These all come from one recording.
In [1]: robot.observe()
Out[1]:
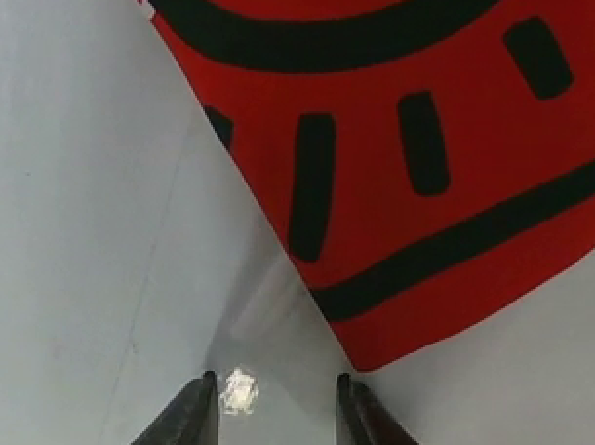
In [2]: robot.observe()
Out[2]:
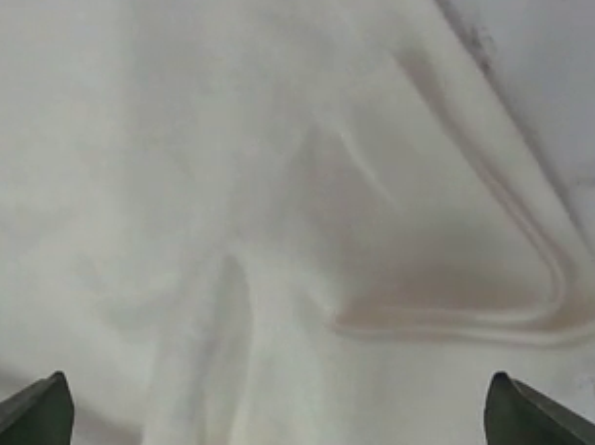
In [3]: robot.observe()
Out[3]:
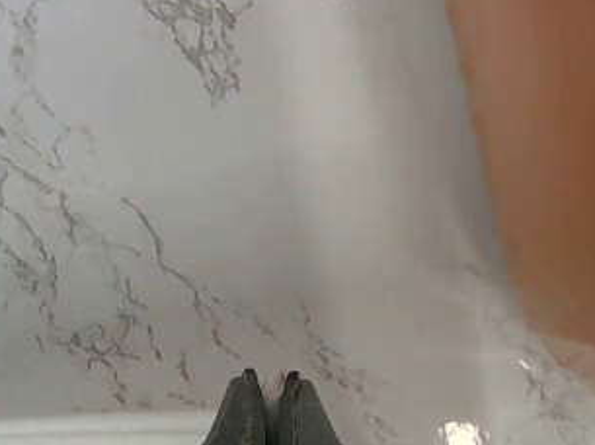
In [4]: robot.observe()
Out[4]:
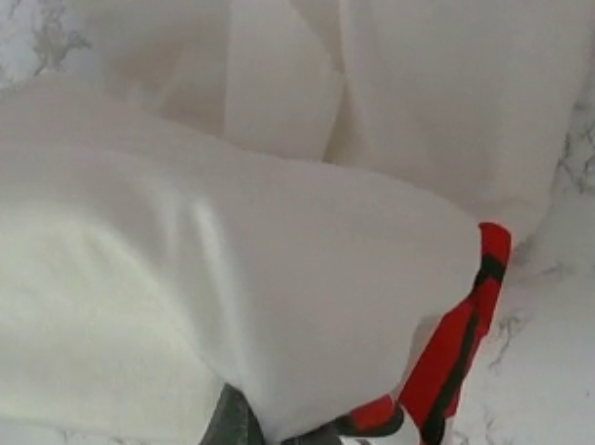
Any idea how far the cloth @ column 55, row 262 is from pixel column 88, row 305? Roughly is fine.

0.01 metres

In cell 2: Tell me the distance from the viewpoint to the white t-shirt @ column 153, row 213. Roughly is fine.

0.26 metres

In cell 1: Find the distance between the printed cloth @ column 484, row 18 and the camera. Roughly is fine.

0.11 metres

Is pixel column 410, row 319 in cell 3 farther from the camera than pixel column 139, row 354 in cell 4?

yes

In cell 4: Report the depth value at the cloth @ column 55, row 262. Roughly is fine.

0.14 metres

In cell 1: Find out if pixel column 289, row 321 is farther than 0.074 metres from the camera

yes

